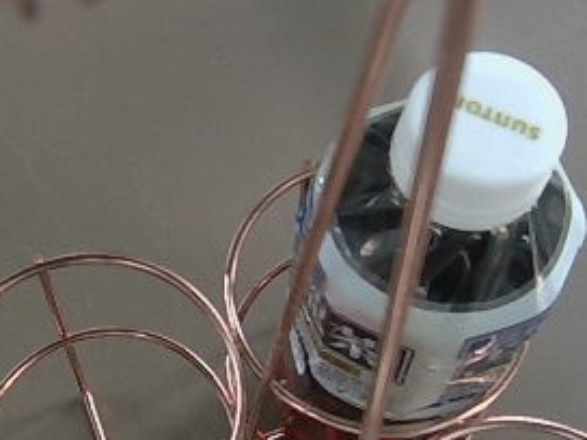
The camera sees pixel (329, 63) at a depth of 0.465 m.
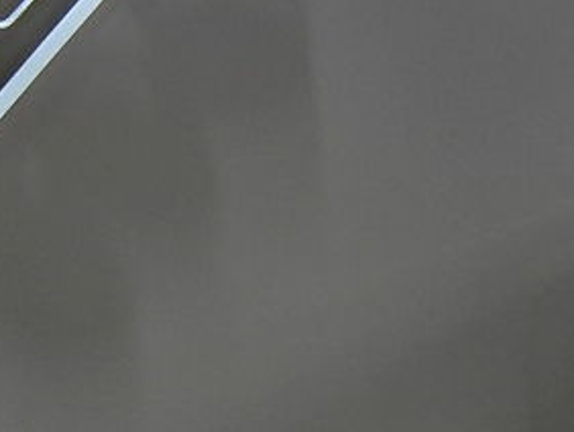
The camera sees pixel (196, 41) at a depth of 0.500 m.
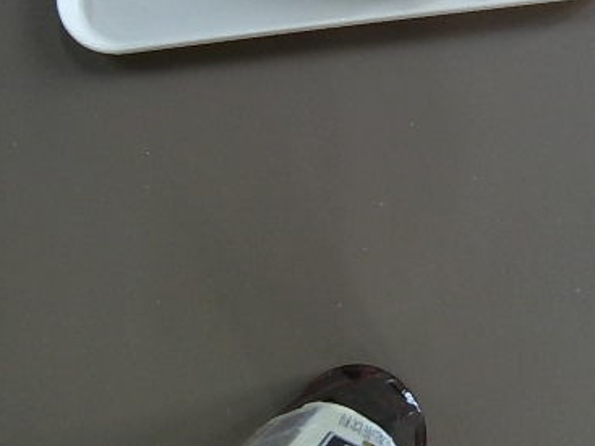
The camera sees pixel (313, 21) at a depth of 0.378 m.
